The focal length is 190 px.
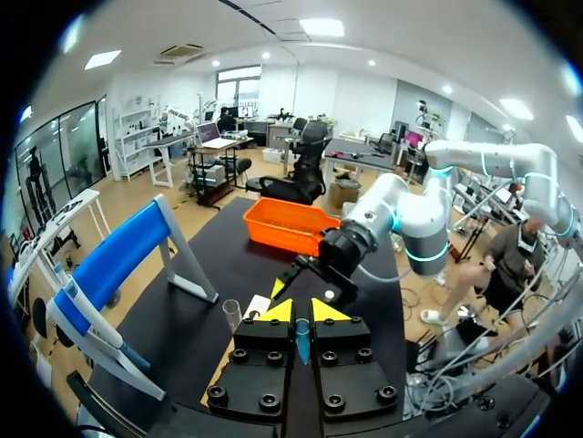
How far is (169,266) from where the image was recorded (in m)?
0.404

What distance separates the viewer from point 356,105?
4.110m

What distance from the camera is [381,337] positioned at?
38.4 cm

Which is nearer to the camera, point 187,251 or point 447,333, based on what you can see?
point 187,251

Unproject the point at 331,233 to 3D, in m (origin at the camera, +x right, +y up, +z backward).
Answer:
(0.047, -0.007, -0.304)

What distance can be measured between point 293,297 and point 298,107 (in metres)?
5.251

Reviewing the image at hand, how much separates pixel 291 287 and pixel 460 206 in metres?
4.441

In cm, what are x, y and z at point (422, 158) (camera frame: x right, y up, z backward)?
(285.2, 166.5, -371.5)

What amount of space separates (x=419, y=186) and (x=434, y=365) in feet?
13.502

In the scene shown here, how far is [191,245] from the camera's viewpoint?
0.560 m

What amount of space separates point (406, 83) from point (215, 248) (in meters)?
5.659

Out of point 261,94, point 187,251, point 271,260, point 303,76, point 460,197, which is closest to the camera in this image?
point 187,251

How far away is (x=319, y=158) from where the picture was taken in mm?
1631

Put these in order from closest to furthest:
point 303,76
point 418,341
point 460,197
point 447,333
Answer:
1. point 447,333
2. point 418,341
3. point 460,197
4. point 303,76

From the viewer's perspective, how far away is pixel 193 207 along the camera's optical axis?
84.67 inches

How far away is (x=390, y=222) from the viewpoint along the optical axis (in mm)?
370

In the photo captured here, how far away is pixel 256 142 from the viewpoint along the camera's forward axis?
475.8 cm

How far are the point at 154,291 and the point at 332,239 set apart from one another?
486 millimetres

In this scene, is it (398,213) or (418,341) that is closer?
(398,213)

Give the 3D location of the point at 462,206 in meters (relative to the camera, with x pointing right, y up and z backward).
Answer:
(3.249, 0.447, -2.897)

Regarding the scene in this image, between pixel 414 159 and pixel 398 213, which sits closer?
pixel 398 213

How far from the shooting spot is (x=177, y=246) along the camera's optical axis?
0.321 metres

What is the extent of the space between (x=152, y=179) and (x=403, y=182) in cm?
363.3
